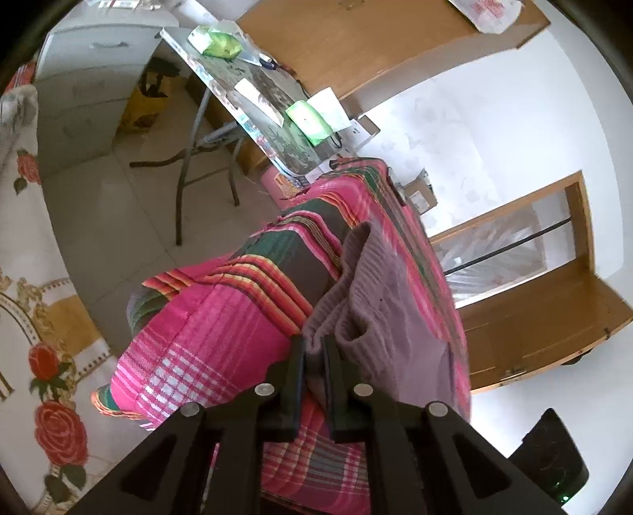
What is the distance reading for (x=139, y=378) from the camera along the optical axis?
0.067 meters

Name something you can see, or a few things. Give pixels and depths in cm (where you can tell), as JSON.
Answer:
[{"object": "mauve knit garment", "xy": [380, 293], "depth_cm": 17.0}, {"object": "floral bedspread", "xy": [43, 356]}, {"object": "pale drawer cabinet", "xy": [91, 86]}, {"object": "wooden door", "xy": [525, 328]}, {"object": "folding table", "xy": [254, 119], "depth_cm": 39.9}, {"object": "pink striped quilt", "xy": [206, 328], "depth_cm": 9.3}]

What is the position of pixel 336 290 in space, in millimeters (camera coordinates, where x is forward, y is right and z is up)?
(156, 14, -9)

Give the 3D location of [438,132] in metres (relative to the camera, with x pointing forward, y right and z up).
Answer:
(1.165, 0.781, 0.905)

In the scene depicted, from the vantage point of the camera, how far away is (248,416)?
6.4 centimetres

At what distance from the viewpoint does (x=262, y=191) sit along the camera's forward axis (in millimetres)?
1266

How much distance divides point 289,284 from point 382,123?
61.96 inches

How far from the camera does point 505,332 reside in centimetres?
129.2

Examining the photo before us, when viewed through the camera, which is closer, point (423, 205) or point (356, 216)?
point (356, 216)

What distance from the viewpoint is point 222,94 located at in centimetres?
35.9

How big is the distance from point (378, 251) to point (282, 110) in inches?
21.75

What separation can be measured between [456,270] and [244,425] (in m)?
2.200

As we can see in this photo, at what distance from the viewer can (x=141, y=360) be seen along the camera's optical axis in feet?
0.228

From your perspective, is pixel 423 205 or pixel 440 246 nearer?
pixel 423 205

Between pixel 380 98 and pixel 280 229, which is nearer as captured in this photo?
pixel 280 229

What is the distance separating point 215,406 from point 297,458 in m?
0.062

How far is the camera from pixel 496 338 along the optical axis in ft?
4.284

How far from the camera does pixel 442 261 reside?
6.125ft
